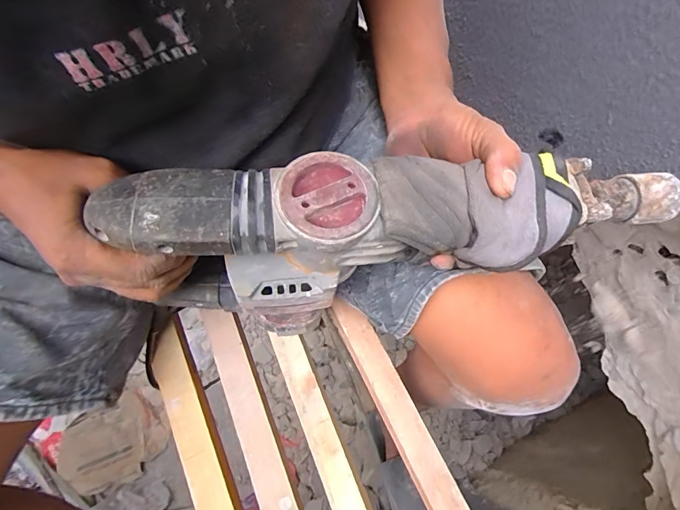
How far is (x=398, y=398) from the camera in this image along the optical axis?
1.524 ft

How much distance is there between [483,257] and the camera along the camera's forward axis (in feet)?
0.885

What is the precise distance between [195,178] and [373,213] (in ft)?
0.398

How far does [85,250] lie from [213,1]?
167mm

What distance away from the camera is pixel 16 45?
19.5 cm

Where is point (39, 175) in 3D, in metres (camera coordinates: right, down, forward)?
(-0.197, -0.052, 0.264)

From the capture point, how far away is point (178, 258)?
0.934 ft

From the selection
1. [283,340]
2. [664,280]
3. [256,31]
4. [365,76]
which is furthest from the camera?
[664,280]

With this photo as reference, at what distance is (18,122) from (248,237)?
0.480 ft

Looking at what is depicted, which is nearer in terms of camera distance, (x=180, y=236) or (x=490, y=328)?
(x=180, y=236)

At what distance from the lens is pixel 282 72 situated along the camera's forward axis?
0.265 m

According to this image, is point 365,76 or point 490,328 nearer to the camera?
point 490,328

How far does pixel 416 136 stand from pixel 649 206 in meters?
0.193

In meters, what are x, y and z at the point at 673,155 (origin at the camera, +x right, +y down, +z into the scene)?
(0.311, -0.093, 0.371)

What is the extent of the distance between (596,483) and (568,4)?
169.4 centimetres

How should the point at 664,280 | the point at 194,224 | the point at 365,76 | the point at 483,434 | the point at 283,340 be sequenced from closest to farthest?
the point at 194,224, the point at 365,76, the point at 283,340, the point at 664,280, the point at 483,434

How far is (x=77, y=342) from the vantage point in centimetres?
34.8

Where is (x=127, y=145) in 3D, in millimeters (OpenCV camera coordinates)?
(-147, -76, 279)

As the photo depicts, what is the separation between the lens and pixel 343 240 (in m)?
0.259

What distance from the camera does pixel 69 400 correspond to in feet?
1.130

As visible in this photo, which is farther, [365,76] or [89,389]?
[365,76]

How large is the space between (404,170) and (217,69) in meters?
0.137

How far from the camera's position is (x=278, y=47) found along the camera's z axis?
0.247 meters
